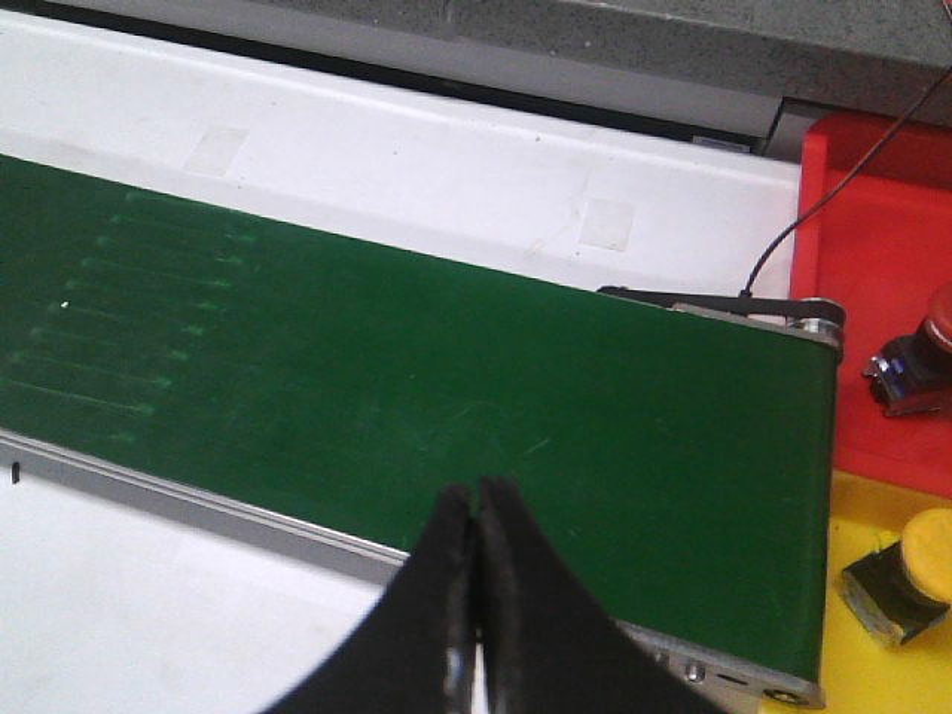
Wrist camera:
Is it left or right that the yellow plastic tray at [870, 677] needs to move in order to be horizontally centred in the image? left
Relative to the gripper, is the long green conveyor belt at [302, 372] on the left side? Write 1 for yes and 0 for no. 1
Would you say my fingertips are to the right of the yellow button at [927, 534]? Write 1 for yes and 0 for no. 0
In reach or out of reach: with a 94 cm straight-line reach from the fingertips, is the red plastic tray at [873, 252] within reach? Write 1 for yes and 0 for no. 1
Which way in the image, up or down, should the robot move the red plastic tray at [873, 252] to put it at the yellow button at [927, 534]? down
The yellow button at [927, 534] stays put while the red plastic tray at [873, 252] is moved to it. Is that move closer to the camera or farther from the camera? closer
